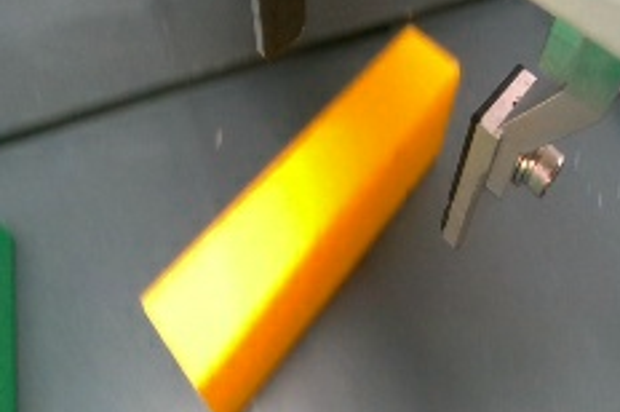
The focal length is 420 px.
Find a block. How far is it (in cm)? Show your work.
Pixel: (239, 298)
Endpoints: (180, 366), (459, 70)
Apparent size = √((459 − 180)² + (366 − 70)²) = 407 px
Real size ≈ 14.9 cm
Depth = focal length × real size ÷ apparent size = 420 × 14.9 ÷ 407 = 15.4 cm
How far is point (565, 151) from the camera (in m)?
0.237
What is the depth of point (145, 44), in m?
0.234
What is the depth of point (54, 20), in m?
0.220
